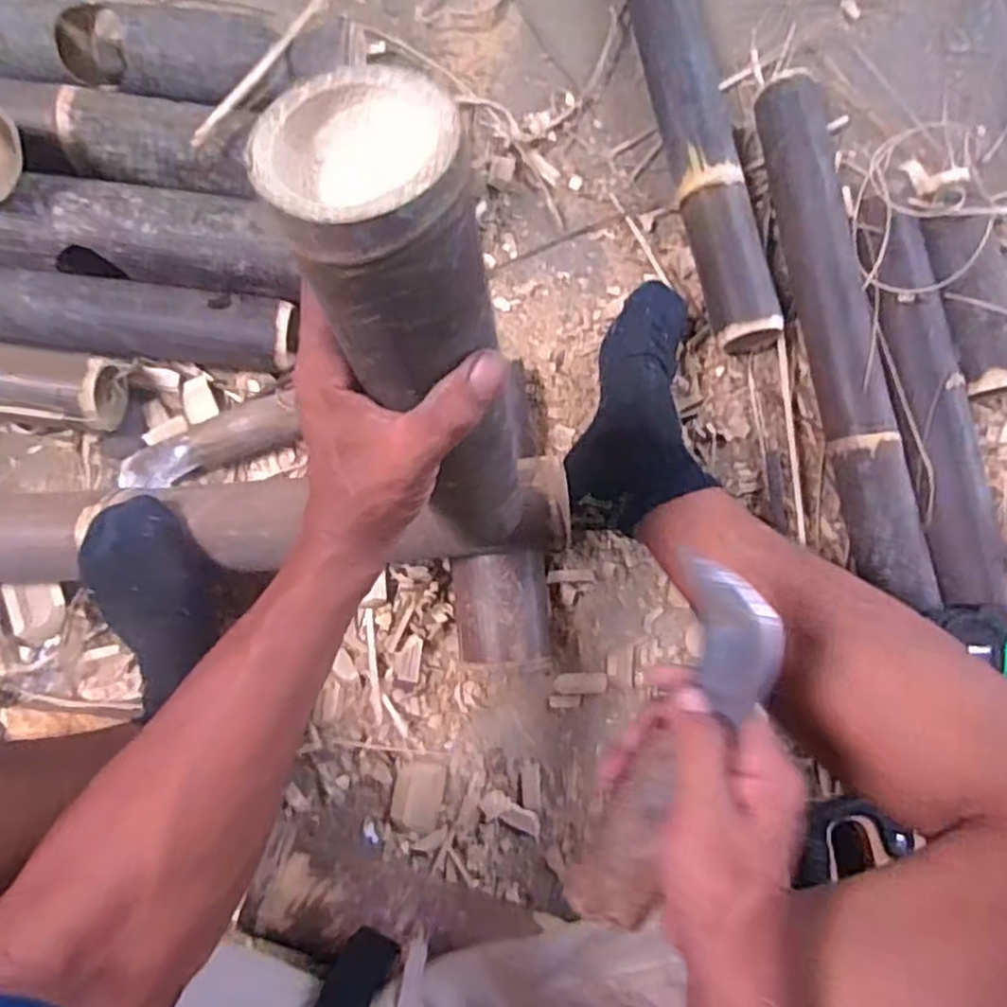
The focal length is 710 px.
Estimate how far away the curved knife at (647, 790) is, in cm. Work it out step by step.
Edges: (744, 580), (616, 926)
Actual span across the view ≈ 18.6 cm
Span in the image = √((744 - 616)² + (926 - 580)²) = 369 px
Distance = focal length × actual span / span in the image = 710 × 18.6 / 369 = 35.8 cm
